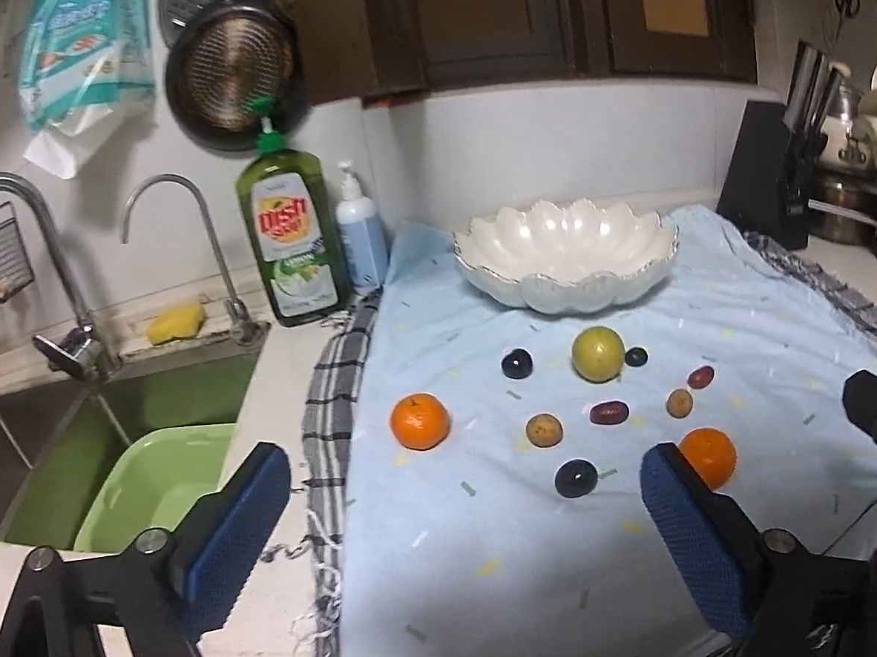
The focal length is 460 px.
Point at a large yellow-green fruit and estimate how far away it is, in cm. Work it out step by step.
Position in the image: (596, 348)
Endpoints: (598, 326), (598, 382)
Apparent span = 382 - 326 = 56 px
Real span: about 4.9 cm
Depth = focal length * real span / apparent span = 460 * 4.9 / 56 = 40.2 cm
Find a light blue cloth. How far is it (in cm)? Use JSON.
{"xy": [501, 603], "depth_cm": 22.5}
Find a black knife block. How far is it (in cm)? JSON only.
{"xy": [757, 202], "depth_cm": 59.5}
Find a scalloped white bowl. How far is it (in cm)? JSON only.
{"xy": [579, 259], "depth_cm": 61.5}
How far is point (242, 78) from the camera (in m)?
0.472
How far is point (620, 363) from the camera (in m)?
0.385
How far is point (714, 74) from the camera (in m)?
0.680
